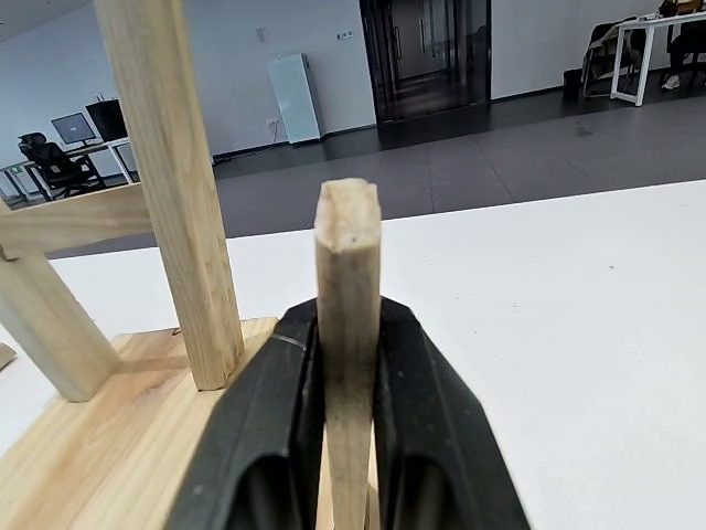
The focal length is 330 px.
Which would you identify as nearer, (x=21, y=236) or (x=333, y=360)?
(x=333, y=360)

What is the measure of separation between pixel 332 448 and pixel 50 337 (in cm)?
18.1

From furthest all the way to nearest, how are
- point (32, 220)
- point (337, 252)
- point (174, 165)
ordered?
point (32, 220)
point (174, 165)
point (337, 252)

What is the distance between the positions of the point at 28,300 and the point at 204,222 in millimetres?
111

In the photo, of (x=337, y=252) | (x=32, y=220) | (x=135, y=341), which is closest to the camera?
(x=337, y=252)

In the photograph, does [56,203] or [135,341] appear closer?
[56,203]

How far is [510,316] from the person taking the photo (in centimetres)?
21.3

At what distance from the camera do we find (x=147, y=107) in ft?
0.37

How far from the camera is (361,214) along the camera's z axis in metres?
0.07

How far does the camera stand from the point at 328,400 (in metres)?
0.08

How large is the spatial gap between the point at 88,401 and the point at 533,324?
265 millimetres

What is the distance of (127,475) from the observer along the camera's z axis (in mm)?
147

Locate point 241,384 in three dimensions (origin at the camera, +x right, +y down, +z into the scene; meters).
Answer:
(-0.020, 0.018, 0.062)

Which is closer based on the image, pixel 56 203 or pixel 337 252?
pixel 337 252

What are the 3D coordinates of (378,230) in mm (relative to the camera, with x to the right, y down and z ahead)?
(5, -11, 65)

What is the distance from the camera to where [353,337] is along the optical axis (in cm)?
7.0

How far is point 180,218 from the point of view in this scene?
132 millimetres

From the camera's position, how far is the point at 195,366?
16.9 cm

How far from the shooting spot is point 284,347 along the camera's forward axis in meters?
0.07

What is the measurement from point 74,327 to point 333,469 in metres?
0.18

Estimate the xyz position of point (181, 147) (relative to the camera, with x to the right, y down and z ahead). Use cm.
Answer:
(-6.4, -5.2, 12.7)

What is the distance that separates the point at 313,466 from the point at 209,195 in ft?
0.42

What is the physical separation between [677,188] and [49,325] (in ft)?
1.53
